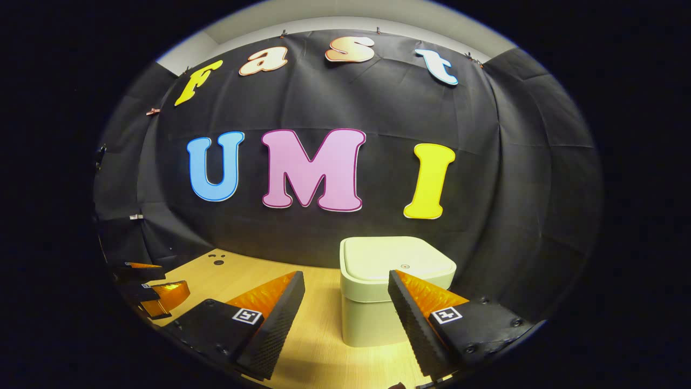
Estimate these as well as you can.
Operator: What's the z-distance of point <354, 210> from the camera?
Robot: 59.1 centimetres
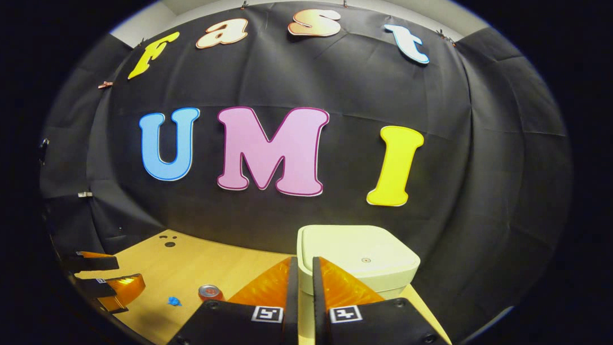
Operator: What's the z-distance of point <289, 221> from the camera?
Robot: 60.6 centimetres
